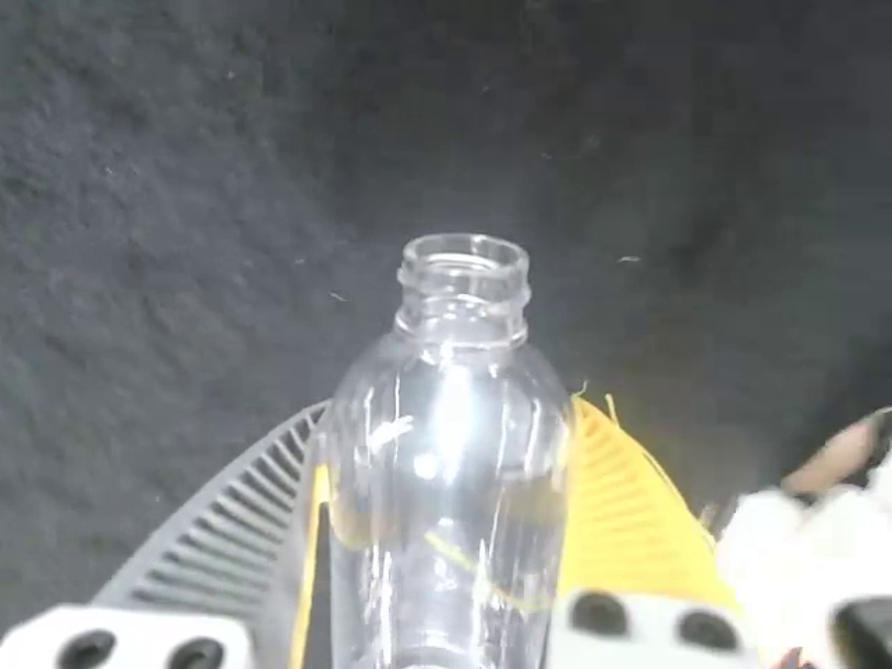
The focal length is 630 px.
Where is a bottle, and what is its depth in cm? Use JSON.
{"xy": [448, 425], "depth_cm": 10.4}
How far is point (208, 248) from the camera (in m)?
0.150
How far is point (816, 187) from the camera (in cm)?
16.2
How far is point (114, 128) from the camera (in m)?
0.135
